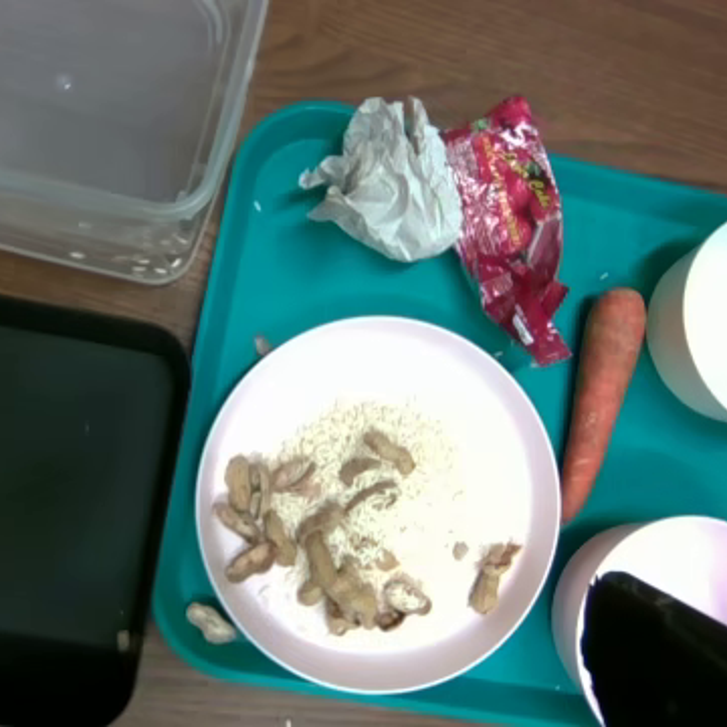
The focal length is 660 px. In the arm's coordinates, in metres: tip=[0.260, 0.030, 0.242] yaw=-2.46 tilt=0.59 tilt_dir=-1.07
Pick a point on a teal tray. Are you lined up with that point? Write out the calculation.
Teal tray: at (297, 279)
Spot straight below the gripper: (217, 488)
Error right in the image ~ 0.042 m
Error up in the image ~ 0.112 m
Image right, in the arm's axes = (cos(yaw), sin(yaw)) = (cos(-2.46), sin(-2.46)) = (-0.777, -0.630)
Image up, in the arm's axes = (-sin(yaw), cos(yaw)) = (0.630, -0.777)
Move = error right * image right + error up * image up = 0.042 * (-0.777, -0.630) + 0.112 * (0.630, -0.777) = (0.038, -0.113) m
Goal = tip + move = (0.260, 0.030) + (0.038, -0.113) = (0.298, -0.083) m
Length of the move = sqrt(0.038**2 + (-0.113)**2) = 0.119 m
Lined up (within 0.02 m)? 0.119 >= 0.02, so no
